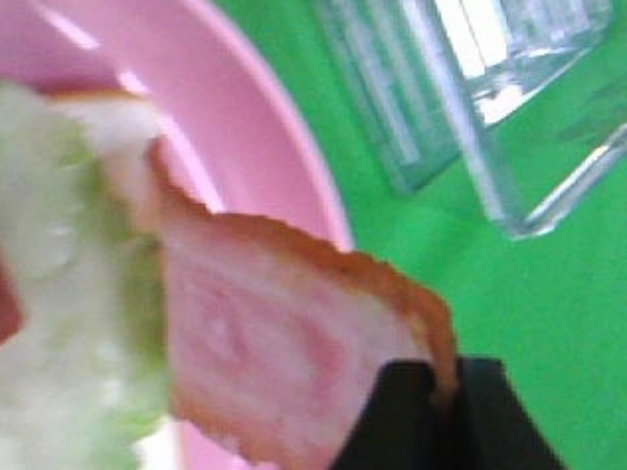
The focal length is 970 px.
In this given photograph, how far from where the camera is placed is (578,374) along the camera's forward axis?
349mm

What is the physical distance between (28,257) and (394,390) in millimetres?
100

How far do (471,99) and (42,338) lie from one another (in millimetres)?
112

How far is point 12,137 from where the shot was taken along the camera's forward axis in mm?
185

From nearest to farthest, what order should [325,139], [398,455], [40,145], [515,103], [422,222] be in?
[398,455] < [40,145] < [325,139] < [422,222] < [515,103]

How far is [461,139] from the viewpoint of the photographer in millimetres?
241

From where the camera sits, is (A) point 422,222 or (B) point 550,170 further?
(A) point 422,222

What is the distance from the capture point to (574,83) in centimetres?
32.3

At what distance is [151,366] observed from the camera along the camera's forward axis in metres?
0.206

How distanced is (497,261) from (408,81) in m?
0.071

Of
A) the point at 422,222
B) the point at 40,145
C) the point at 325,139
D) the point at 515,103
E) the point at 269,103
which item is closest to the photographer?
the point at 40,145

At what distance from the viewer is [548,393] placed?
339mm

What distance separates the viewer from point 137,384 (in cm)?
20.5

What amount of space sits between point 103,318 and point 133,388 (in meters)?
0.016

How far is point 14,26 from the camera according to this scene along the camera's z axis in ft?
0.650

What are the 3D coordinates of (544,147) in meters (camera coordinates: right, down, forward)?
(0.070, -0.026, 0.288)

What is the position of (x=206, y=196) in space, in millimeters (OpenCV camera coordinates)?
(-24, -9, 229)

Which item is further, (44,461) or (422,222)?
(422,222)

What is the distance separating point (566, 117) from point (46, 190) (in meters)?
0.173

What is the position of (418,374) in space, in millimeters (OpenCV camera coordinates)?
(12, 16, 112)

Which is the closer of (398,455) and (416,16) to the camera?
(398,455)

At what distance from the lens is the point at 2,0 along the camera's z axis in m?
0.195

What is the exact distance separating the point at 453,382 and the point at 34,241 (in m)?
0.104
